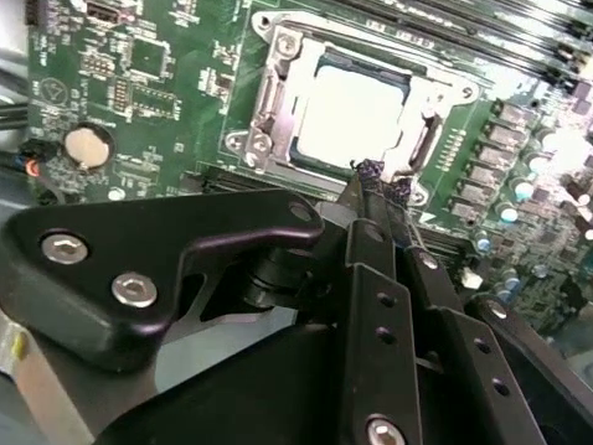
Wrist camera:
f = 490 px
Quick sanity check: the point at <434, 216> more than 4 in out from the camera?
Yes.

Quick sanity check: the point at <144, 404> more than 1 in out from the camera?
Yes.

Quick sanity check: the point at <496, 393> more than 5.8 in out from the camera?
No.

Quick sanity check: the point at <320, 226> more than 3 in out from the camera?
Yes.

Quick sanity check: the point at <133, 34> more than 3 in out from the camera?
Yes.

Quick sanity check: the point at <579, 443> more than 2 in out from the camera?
Yes.

